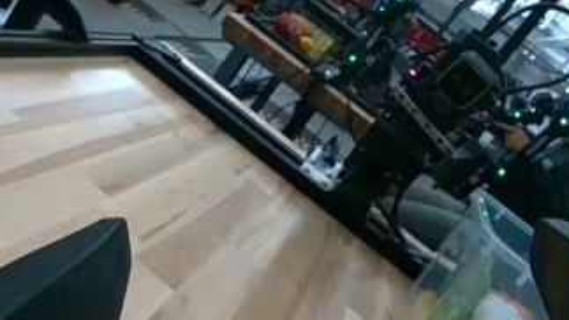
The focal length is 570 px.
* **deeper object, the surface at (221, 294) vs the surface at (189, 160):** surface at (189, 160)
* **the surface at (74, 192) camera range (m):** 0.434
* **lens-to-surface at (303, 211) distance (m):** 0.709
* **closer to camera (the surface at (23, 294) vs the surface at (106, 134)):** surface at (23, 294)
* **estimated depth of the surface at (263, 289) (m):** 0.494
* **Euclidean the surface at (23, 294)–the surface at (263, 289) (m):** 0.430
